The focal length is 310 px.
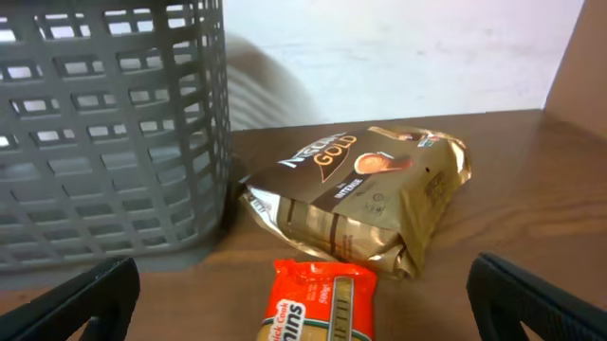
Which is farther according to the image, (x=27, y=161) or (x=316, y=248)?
(x=316, y=248)

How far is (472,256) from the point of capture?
31.5 cm

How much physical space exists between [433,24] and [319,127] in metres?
0.276

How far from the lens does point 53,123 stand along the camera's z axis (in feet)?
0.637

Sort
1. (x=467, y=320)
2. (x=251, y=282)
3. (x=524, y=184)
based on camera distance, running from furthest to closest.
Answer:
(x=524, y=184) → (x=251, y=282) → (x=467, y=320)

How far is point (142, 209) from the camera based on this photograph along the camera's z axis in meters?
0.245

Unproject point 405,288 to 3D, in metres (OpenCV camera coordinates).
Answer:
(0.098, 0.111, 0.286)

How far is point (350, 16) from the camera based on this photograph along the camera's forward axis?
1.736 ft

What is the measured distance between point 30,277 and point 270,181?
23.9cm

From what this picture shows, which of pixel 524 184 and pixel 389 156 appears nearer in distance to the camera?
pixel 389 156

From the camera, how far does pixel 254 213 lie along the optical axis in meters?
0.348

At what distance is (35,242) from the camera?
0.252m

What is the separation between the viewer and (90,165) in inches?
8.40

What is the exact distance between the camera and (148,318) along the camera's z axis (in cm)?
27.0

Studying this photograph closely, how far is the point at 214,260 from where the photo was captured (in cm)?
32.6

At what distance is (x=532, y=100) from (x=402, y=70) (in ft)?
0.980

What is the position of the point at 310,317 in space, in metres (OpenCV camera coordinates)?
(0.008, 0.114, 0.235)

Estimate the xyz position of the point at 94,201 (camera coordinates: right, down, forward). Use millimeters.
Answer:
(-156, 24, 231)

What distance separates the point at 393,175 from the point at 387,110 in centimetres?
34.7

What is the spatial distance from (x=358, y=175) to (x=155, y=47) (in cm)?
21.9

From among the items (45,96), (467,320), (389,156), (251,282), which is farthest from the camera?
(389,156)

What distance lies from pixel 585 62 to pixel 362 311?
637 mm

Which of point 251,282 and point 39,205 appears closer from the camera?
point 39,205
